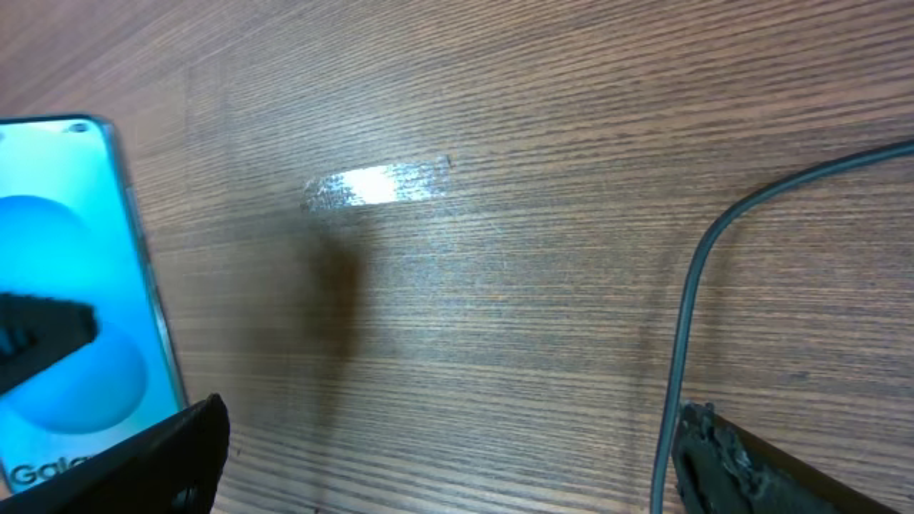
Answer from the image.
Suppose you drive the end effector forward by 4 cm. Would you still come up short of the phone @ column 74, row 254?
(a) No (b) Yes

(b)

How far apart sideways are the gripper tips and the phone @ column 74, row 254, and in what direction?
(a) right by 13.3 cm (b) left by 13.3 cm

(b)

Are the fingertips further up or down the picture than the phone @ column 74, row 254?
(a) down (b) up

(a)

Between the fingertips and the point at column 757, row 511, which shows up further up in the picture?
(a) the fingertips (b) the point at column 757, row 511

(a)

